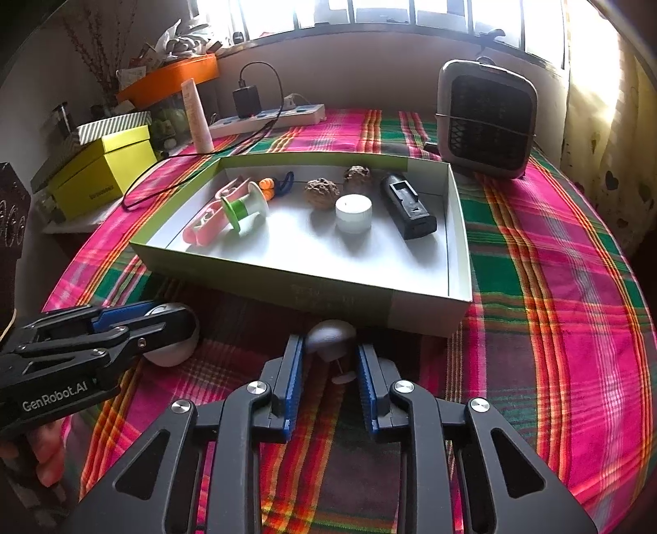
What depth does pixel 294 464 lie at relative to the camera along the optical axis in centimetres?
9.4

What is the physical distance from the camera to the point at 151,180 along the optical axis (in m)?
0.348

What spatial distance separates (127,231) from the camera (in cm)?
25.0

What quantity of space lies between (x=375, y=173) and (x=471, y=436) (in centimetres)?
21.1

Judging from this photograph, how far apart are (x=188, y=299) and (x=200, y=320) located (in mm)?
25

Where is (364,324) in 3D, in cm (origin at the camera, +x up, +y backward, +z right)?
(-2.7, -13.6, 2.1)

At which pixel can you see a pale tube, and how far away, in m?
[197, 115], 0.321 m

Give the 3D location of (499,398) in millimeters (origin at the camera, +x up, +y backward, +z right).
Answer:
(-65, -99, 91)

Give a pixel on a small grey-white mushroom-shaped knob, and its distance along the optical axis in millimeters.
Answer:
[331,334], 109 millimeters

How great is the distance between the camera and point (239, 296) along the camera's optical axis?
161 millimetres

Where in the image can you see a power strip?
[267, 117]

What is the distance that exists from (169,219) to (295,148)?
0.200 m

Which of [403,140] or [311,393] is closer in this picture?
[311,393]

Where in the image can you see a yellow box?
(103, 172)

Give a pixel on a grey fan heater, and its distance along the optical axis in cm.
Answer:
(487,119), 18.7 cm

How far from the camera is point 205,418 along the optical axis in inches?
2.56

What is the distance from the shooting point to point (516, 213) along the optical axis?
0.190 meters

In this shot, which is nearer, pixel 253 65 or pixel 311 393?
pixel 311 393

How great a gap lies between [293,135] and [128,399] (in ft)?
1.308

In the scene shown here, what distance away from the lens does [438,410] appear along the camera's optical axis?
0.215ft

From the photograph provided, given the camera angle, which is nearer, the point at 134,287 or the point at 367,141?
the point at 134,287

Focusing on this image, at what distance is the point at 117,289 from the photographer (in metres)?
0.183

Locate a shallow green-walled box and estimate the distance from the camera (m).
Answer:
(458,230), 0.141 m
